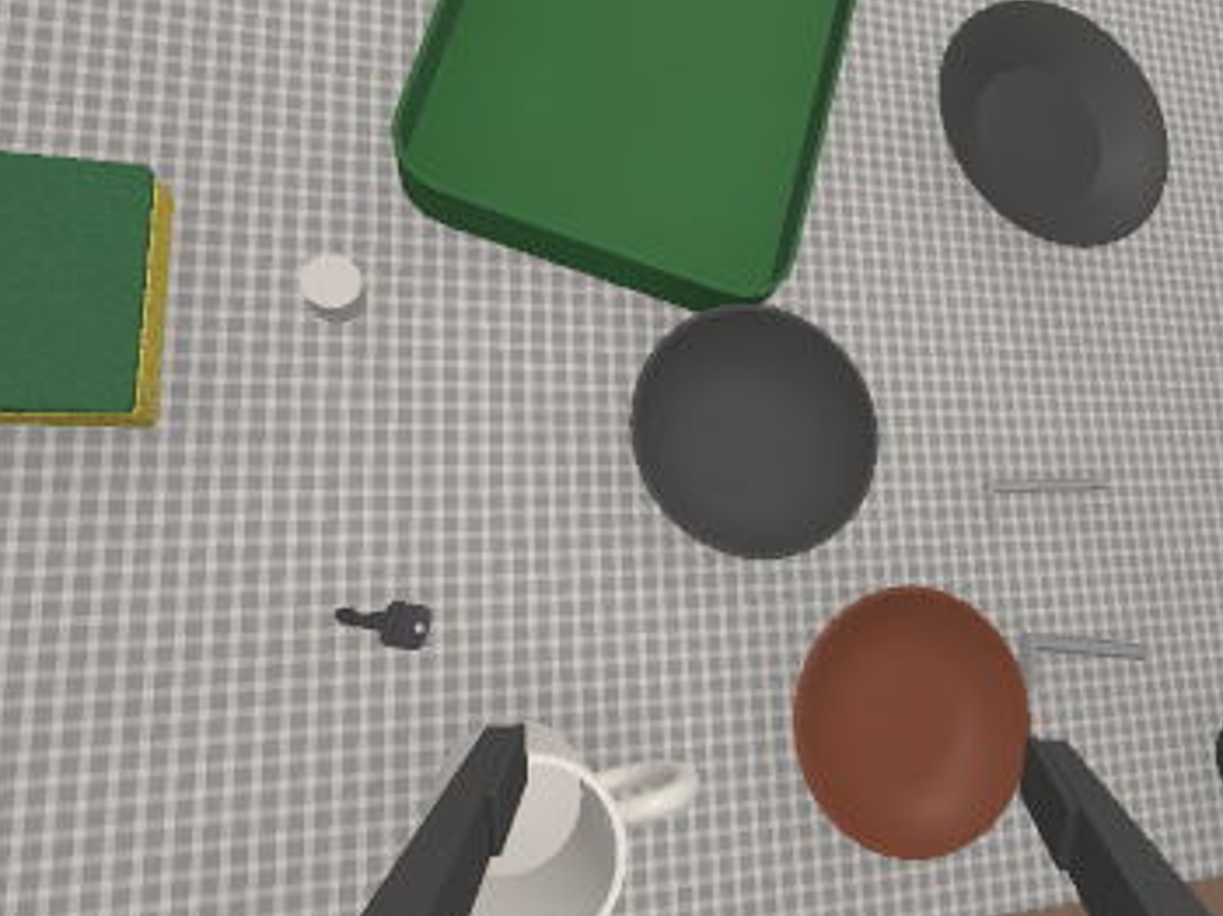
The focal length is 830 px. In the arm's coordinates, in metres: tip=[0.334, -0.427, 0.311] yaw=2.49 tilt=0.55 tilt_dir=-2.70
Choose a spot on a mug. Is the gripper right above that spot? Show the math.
Mug: pixel (557, 854)
Going straight down, the gripper lands at: (589, 675)
Offset right in the picture ≈ -0.011 m
Offset up in the picture ≈ -0.075 m
Picture right, in the arm's axes = (cos(yaw), sin(yaw)) = (cos(2.49), sin(2.49)) = (-0.795, 0.606)
Picture up, in the arm's axes = (-sin(yaw), cos(yaw)) = (-0.606, -0.795)
Move = offset right × picture right + offset up × picture up = -0.011 × (-0.795, 0.606) + (-0.075) × (-0.606, -0.795) = (0.054, 0.053) m
Goal = tip + move = (0.334, -0.427) + (0.054, 0.053) = (0.388, -0.374) m
Length of the move = √(0.054² + 0.053²) = 0.076 m
Lined up (within 0.02 m)? 0.076 ≥ 0.02, so no
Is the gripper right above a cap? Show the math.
Cap: pixel (333, 288)
Going straight down, the gripper lands at: (589, 675)
Offset right in the picture ≈ -0.123 m
Offset up in the picture ≈ 0.161 m
Picture right, in the arm's axes = (cos(yaw), sin(yaw)) = (cos(2.49), sin(2.49)) = (-0.795, 0.606)
Picture up, in the arm's axes = (-sin(yaw), cos(yaw)) = (-0.606, -0.795)
Move = offset right × picture right + offset up × picture up = -0.123 × (-0.795, 0.606) + 0.161 × (-0.606, -0.795) = (0.000, -0.203) m
Goal = tip + move = (0.334, -0.427) + (0.000, -0.203) = (0.334, -0.630) m
Length of the move = √(0.000² + (-0.203)²) = 0.203 m
Lined up (within 0.02 m)? 0.203 ≥ 0.02, so no
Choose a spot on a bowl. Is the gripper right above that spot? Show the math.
Bowl: pixel (753, 431)
Going straight down, the gripper lands at: (589, 675)
Offset right in the picture ≈ 0.074 m
Offset up in the picture ≈ 0.119 m
Picture right, in the arm's axes = (cos(yaw), sin(yaw)) = (cos(2.49), sin(2.49)) = (-0.795, 0.606)
Picture up, in the arm's axes = (-sin(yaw), cos(yaw)) = (-0.606, -0.795)
Move = offset right × picture right + offset up × picture up = 0.074 × (-0.795, 0.606) + 0.119 × (-0.606, -0.795) = (-0.131, -0.050) m
Goal = tip + move = (0.334, -0.427) + (-0.131, -0.050) = (0.203, -0.477) m
Length of the move = √((-0.131)² + (-0.050)²) = 0.140 m
Lined up (within 0.02 m)? 0.140 ≥ 0.02, so no
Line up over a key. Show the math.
Key: pixel (393, 624)
Going straight down, the gripper lands at: (589, 675)
Offset right in the picture ≈ -0.086 m
Offset up in the picture ≈ 0.020 m
Picture right, in the arm's axes = (cos(yaw), sin(yaw)) = (cos(2.49), sin(2.49)) = (-0.795, 0.606)
Picture up, in the arm's axes = (-sin(yaw), cos(yaw)) = (-0.606, -0.795)
Move = offset right × picture right + offset up × picture up = -0.086 × (-0.795, 0.606) + 0.020 × (-0.606, -0.795) = (0.056, -0.068) m
Goal = tip + move = (0.334, -0.427) + (0.056, -0.068) = (0.390, -0.495) m
Length of the move = √(0.056² + (-0.068)²) = 0.088 m
Lined up already (within 0.02 m)? 0.088 ≥ 0.02, so no
